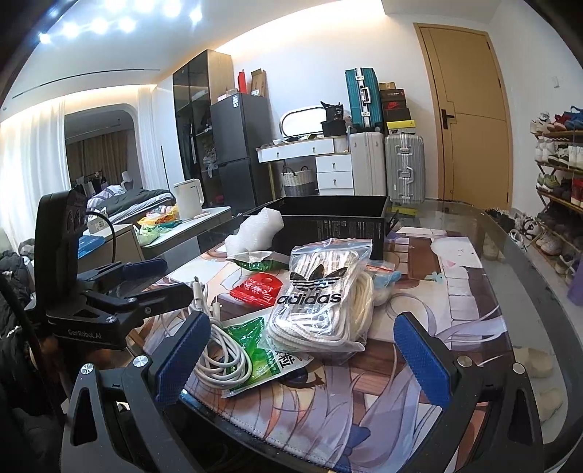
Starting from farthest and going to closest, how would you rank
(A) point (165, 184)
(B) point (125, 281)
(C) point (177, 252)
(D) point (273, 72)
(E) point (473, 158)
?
(A) point (165, 184), (D) point (273, 72), (E) point (473, 158), (C) point (177, 252), (B) point (125, 281)

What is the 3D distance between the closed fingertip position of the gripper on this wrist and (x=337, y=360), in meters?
0.055

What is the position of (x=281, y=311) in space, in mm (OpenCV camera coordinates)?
(-14, 39, 143)

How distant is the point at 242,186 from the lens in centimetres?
240.3

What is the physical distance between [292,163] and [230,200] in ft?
2.851

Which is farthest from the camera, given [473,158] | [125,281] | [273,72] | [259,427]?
[273,72]

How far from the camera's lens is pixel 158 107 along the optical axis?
2453 millimetres

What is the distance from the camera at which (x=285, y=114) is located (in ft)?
7.356

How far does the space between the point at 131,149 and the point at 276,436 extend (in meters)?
4.872

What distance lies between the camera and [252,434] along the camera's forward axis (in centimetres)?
9.9

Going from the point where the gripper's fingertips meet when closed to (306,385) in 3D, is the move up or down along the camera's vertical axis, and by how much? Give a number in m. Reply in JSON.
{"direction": "down", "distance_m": 0.055}

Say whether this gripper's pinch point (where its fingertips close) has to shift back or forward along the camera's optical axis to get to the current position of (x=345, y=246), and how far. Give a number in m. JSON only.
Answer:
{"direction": "forward", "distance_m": 0.063}

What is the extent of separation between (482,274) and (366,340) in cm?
18.7

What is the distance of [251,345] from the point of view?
0.162 meters

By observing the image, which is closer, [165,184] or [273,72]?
[273,72]

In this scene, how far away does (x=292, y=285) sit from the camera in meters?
0.164

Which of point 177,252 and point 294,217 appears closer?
point 294,217

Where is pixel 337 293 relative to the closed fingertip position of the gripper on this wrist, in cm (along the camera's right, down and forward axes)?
(2.2, -1.0, 1.2)

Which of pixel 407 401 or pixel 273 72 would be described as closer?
pixel 407 401

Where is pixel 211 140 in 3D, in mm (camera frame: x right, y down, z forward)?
(-1145, -1405, 2408)

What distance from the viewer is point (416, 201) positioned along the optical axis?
1.967 feet

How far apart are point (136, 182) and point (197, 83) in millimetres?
2333

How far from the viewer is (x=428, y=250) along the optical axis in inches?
11.46

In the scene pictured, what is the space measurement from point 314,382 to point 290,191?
223.0 cm

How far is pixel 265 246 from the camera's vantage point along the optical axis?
0.249 metres

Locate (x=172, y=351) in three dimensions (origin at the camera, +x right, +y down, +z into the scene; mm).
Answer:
(-51, 39, 70)

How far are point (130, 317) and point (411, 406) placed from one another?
0.184 m
